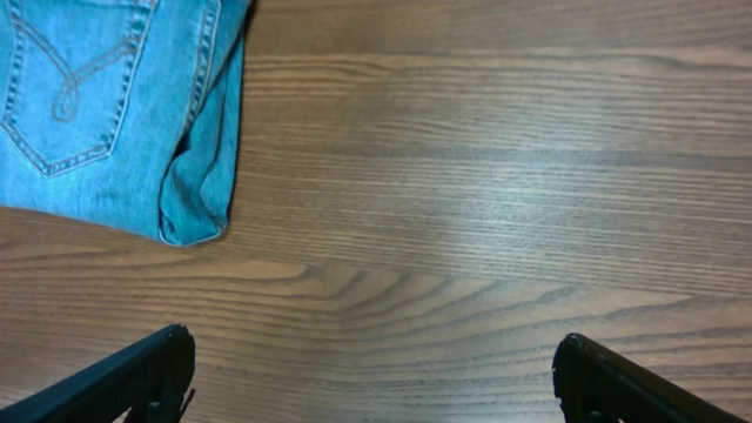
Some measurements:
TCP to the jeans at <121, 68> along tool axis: 21.5 centimetres
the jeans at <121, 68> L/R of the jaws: Left
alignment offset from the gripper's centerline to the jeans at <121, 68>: 18.2 centimetres left and 4.6 centimetres up
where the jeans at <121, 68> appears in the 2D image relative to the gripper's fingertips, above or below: Above
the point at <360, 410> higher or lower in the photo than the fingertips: Lower
